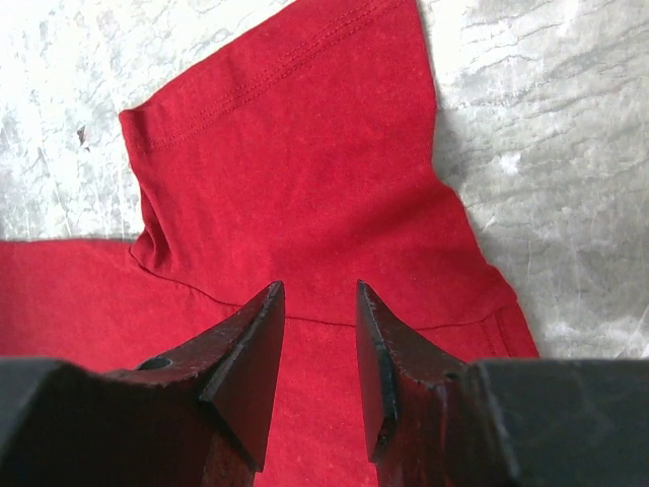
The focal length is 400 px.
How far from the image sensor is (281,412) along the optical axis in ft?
0.766

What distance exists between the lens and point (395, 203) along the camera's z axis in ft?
0.554

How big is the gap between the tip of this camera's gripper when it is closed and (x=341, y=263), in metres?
0.047

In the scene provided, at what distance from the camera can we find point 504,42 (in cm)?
14.6

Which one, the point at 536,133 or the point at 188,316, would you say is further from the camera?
the point at 188,316

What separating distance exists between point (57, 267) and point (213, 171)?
201 mm

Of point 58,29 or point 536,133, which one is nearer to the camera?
point 536,133

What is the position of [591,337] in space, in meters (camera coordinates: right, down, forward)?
(0.099, 0.037, 0.151)

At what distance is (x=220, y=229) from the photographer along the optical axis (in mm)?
229

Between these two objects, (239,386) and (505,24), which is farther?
(505,24)

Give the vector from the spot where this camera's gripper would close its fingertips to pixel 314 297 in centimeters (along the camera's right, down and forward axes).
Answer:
(-0.4, 1.1, 5.6)

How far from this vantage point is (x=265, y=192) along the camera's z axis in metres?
0.209

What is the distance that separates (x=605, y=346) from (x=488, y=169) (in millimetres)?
80

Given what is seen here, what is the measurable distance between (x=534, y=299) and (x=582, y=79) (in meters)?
0.082

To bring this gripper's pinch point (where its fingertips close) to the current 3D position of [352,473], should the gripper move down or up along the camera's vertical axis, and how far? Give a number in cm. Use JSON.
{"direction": "down", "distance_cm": 10.9}

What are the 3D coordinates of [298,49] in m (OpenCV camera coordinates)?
(-0.016, -0.089, 0.183)

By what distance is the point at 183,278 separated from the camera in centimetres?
25.0

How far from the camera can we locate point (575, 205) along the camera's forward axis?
145mm

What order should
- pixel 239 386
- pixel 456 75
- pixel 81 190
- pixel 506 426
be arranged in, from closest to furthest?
pixel 506 426 < pixel 239 386 < pixel 456 75 < pixel 81 190

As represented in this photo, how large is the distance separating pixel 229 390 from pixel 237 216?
155mm

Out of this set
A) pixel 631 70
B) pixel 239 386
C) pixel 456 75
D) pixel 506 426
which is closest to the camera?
pixel 506 426

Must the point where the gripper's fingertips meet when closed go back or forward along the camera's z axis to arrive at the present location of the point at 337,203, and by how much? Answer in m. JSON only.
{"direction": "forward", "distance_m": 0.035}

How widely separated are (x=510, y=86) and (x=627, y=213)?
0.061m

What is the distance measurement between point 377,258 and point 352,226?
0.019 metres

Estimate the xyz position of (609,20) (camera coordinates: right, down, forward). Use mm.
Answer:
(92, -73, 131)

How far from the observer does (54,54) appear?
0.278m

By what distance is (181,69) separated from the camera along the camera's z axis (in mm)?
224
